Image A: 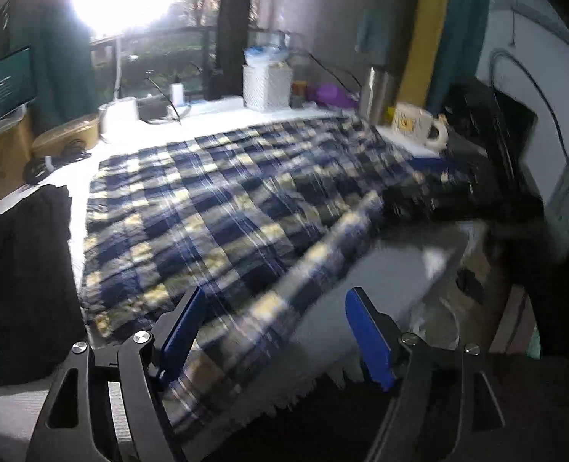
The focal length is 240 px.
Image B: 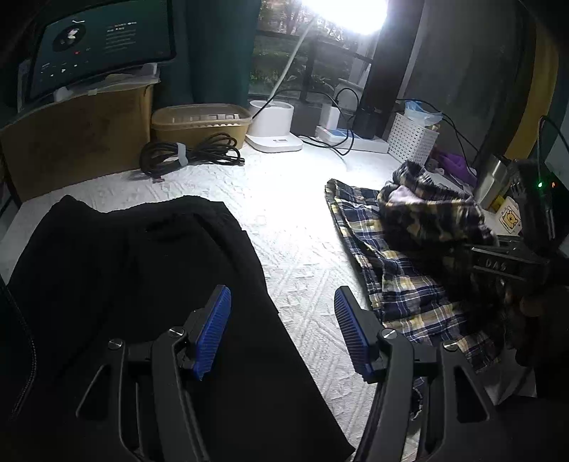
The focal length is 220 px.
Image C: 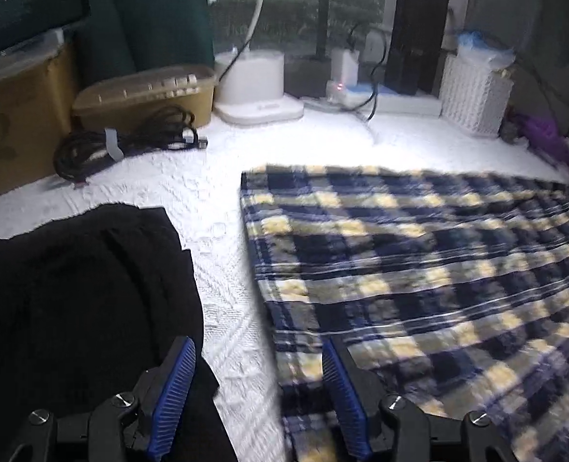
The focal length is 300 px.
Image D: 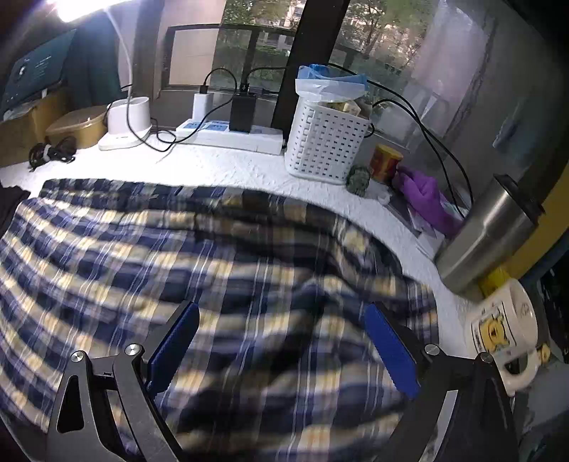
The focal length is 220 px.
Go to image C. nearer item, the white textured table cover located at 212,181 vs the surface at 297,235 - The surface at 297,235.
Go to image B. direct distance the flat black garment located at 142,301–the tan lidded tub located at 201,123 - 25cm.
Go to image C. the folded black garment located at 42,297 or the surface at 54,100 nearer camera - The folded black garment located at 42,297.
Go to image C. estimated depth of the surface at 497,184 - 26cm.
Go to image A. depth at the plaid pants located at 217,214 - 19cm.
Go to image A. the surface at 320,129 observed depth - 39cm.
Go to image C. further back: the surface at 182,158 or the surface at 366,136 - The surface at 366,136.
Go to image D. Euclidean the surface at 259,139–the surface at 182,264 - 26cm.
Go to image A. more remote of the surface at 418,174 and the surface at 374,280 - The surface at 418,174.
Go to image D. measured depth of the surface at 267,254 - 17cm.
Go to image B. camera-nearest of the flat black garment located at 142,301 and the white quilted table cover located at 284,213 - The flat black garment.
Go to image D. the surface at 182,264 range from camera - 16cm.
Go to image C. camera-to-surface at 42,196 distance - 21cm.
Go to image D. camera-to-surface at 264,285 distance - 16cm.
